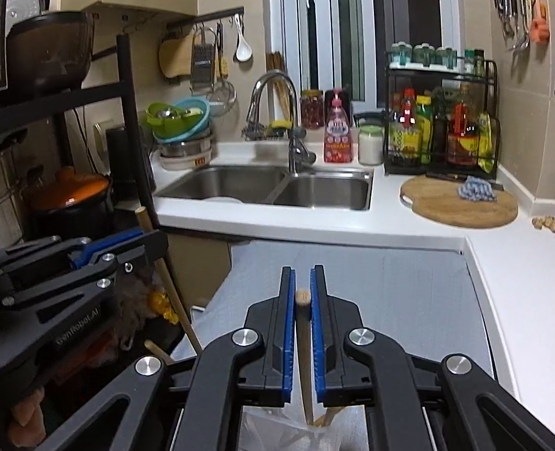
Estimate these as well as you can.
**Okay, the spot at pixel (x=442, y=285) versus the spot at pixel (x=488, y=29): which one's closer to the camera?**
The spot at pixel (x=442, y=285)

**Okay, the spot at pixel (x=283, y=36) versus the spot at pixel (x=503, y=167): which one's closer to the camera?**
The spot at pixel (x=503, y=167)

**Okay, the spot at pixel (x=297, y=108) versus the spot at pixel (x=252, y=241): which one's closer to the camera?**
The spot at pixel (x=252, y=241)

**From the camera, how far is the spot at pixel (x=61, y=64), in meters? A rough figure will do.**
About 0.50 m

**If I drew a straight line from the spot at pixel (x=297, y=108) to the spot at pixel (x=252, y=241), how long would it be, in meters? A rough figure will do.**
About 0.53 m

